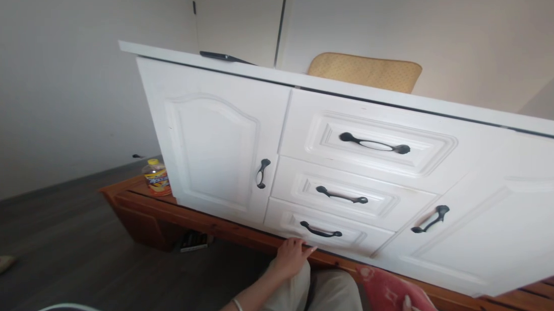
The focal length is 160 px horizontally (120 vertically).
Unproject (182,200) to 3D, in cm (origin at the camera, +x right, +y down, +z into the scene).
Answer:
(-38.2, 24.9, 74.1)

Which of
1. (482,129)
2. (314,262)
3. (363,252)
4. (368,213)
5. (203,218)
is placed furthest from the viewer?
(203,218)

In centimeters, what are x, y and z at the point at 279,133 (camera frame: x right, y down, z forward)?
(0.9, -7.1, 38.2)

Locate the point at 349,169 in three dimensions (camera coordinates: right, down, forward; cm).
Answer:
(17.2, 4.3, 34.4)

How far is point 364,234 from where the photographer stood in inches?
17.51

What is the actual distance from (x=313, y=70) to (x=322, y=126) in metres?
1.433

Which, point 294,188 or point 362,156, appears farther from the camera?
point 294,188

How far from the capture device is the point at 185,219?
760 millimetres

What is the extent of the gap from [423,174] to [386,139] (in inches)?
5.38

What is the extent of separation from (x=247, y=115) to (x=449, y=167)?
461 millimetres

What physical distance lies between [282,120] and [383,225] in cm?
47.7

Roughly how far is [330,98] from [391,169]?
237 millimetres

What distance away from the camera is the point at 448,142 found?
0.234 meters

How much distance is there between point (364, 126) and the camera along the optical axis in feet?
0.928

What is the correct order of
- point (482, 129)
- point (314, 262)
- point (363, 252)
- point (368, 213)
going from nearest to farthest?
point (482, 129)
point (368, 213)
point (363, 252)
point (314, 262)

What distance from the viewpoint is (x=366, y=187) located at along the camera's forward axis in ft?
1.172

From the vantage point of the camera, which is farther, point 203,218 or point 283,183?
point 203,218

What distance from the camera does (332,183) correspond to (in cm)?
39.1

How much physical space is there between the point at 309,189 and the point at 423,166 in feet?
0.925

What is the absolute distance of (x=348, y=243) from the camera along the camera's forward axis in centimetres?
49.1

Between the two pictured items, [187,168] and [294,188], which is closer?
[294,188]

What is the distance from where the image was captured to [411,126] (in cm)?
24.7

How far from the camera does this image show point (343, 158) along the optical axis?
1.092ft
